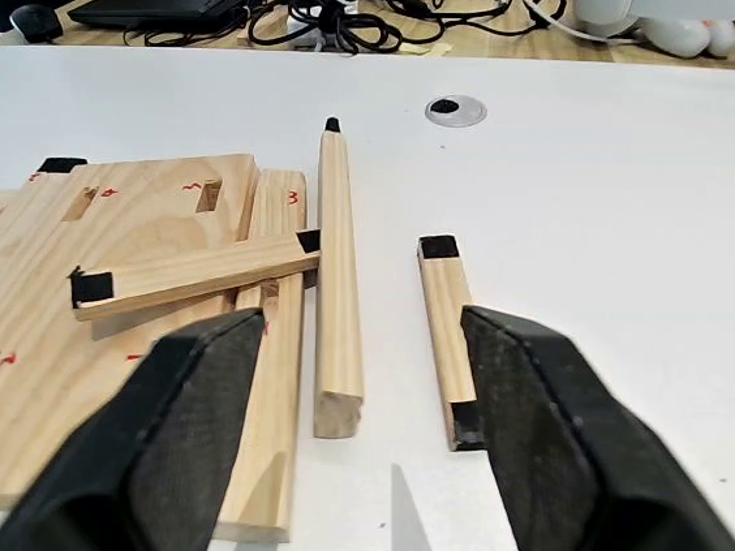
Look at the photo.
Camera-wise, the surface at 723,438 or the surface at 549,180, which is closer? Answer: the surface at 723,438
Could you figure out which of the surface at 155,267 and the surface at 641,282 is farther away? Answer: the surface at 641,282
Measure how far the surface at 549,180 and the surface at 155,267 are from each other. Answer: 278 mm
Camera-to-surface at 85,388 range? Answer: 175 mm
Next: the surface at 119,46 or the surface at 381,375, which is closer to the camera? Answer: the surface at 381,375
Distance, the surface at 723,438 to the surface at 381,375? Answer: 157 mm
